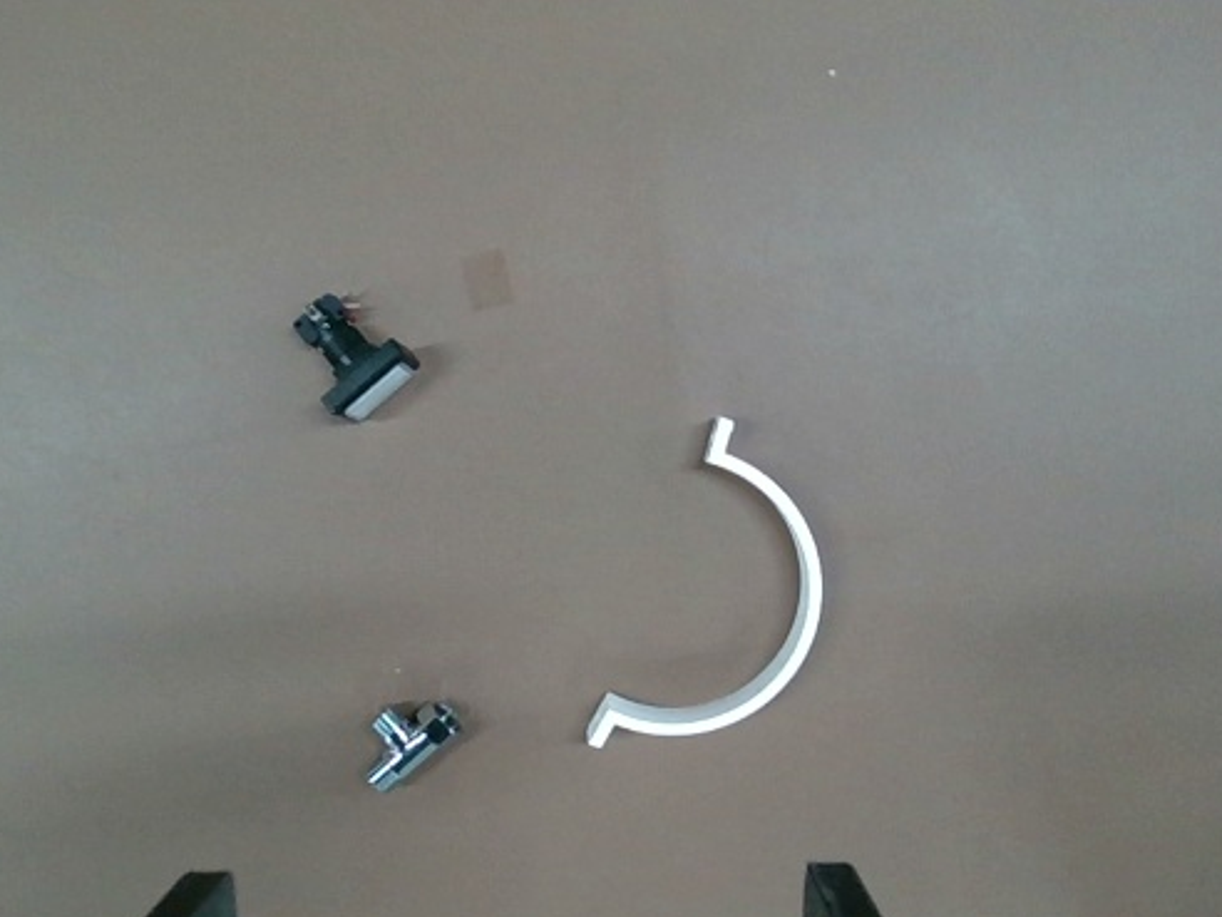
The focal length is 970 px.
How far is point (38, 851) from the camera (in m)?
0.562
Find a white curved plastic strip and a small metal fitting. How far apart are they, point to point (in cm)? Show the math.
White curved plastic strip: pixel (614, 714), depth ≈ 53.8 cm
Small metal fitting: pixel (416, 731), depth ≈ 53.8 cm
Difference across the image ≈ 11.1 cm
Depth difference = 53.8 - 53.8 = 0.0 cm
Total distance = sqrt(difference across the image^2 + depth difference^2) = sqrt(11.1^2 + 0.0^2) = 11.1 cm
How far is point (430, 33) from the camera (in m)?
0.510
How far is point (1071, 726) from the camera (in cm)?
54.8
